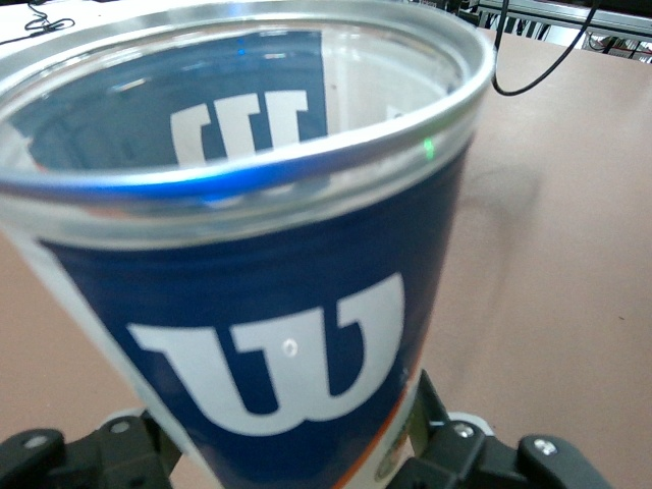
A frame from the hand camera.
Let me know the depth of the can at column 276, row 305. Round it.
Answer: 8 centimeters
Operator here: in the gripper camera, should I jog up or down to aim at the can at column 276, row 305?
Answer: up
